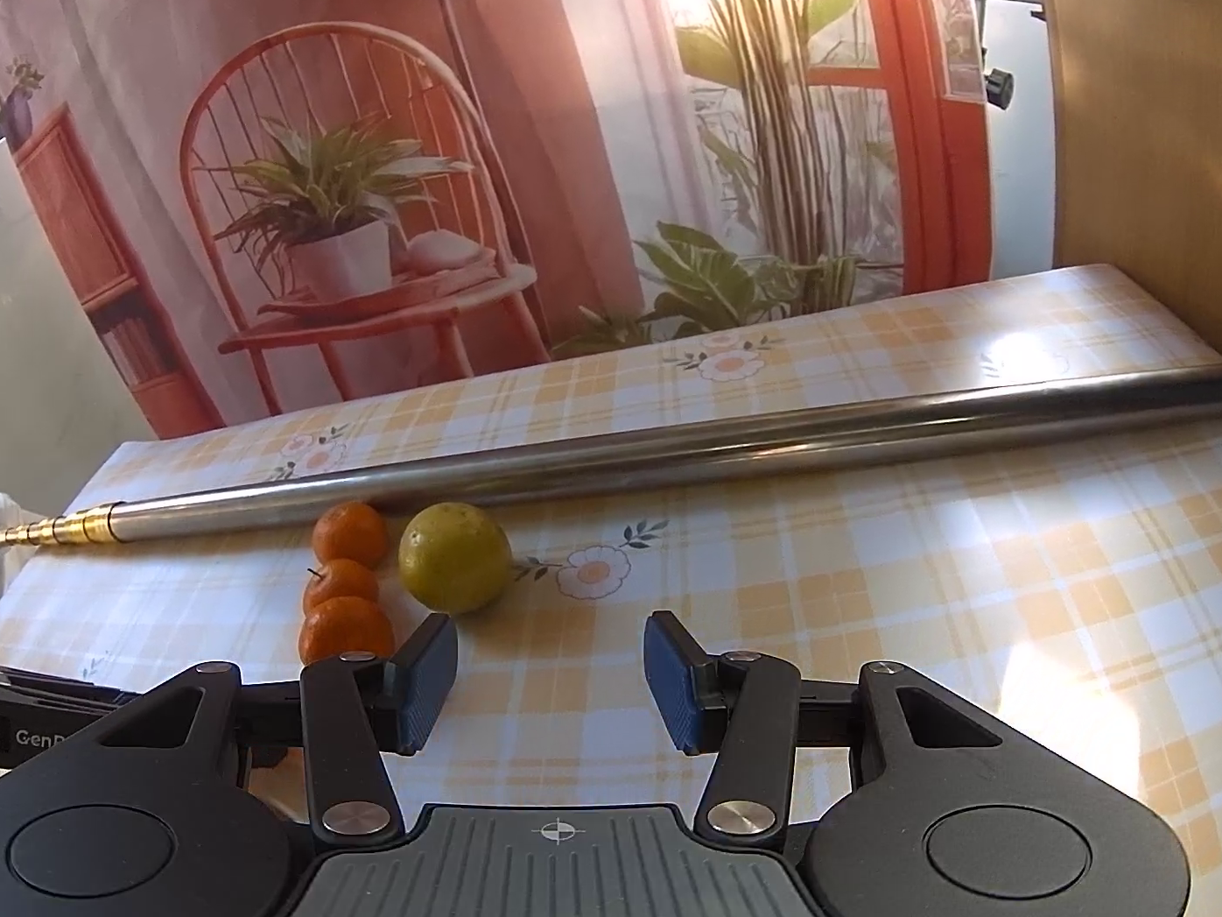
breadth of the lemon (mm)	47
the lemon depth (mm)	260
